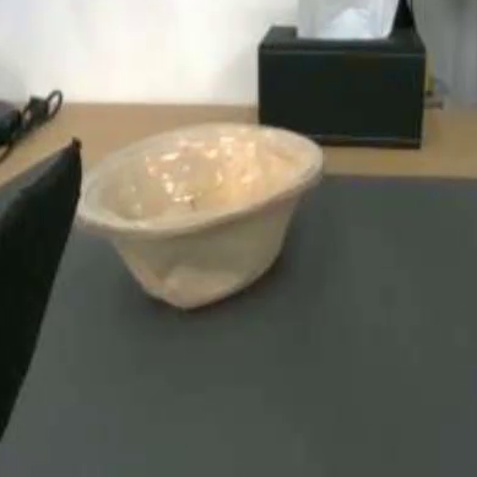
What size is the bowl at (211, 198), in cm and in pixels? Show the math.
Real size ~ 14.0 cm
Edge pixels: (150, 137), (274, 260)
Apparent size = sqrt((274 - 150)**2 + (260 - 137)**2) = 175 px
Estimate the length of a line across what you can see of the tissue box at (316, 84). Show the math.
Real size ~ 19.7 cm
Edge pixels: (259, 84), (423, 84)
Apparent size = 423 - 259 = 164 px
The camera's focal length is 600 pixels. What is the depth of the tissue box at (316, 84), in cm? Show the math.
Depth = focal length * real size / apparent size = 600 * 19.7 / 164 = 72.1 cm
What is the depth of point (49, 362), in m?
0.412
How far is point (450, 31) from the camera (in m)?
2.940
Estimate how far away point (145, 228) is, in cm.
39.3
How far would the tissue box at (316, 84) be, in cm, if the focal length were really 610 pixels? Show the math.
Depth = focal length * real size / apparent size = 610 * 19.7 / 164 = 73.3 cm
